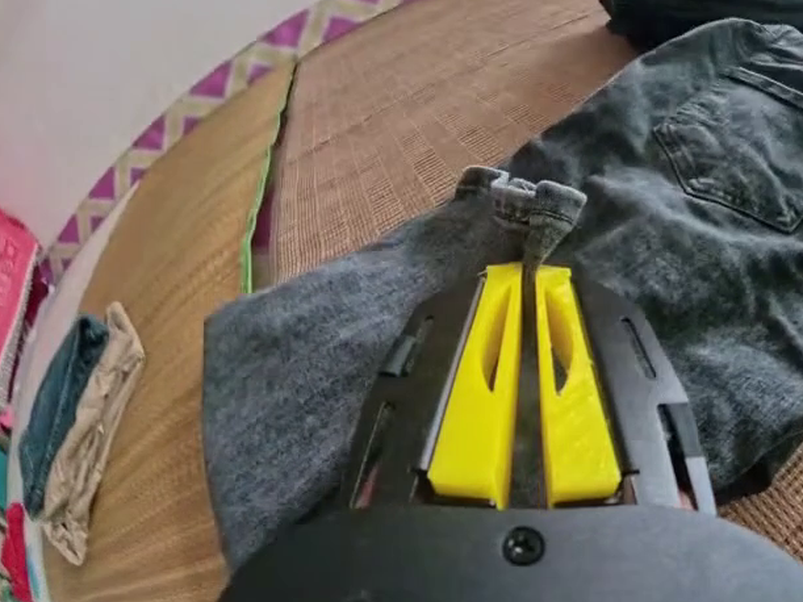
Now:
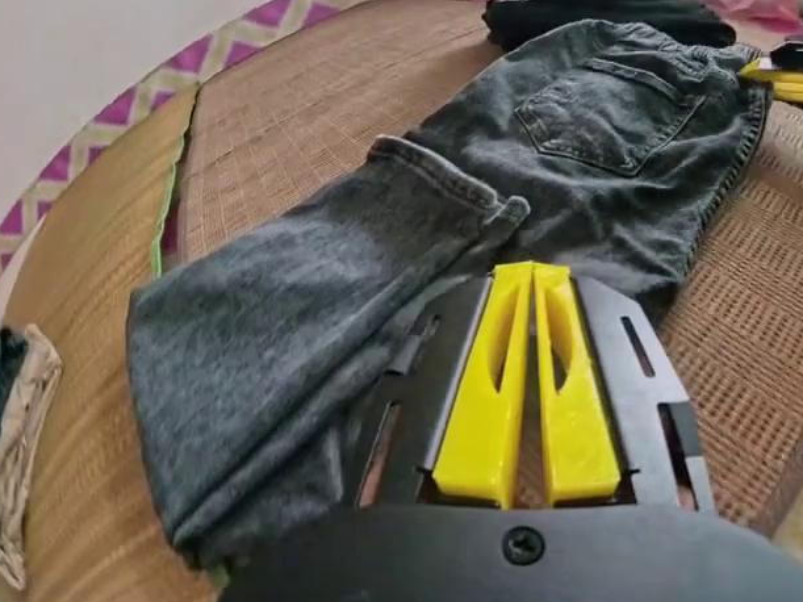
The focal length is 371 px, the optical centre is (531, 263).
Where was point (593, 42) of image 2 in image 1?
[738, 47]
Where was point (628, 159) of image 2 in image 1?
[786, 210]
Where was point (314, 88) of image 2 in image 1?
[417, 73]
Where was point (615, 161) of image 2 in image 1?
[772, 211]
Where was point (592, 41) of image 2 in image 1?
[737, 45]
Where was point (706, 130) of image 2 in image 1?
out of view
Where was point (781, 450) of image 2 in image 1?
out of view
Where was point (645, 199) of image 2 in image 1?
out of view
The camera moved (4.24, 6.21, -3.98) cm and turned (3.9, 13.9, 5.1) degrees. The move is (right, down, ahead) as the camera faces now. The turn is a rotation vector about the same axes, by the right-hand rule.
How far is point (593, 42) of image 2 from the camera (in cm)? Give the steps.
Match in image 1: (738, 47)
Lens distortion: too large to triangulate
Depth by eye ≈ 47.9 cm
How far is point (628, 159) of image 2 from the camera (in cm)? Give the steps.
Match in image 1: (786, 210)
Lens distortion: too large to triangulate
Depth by eye ≈ 35.3 cm
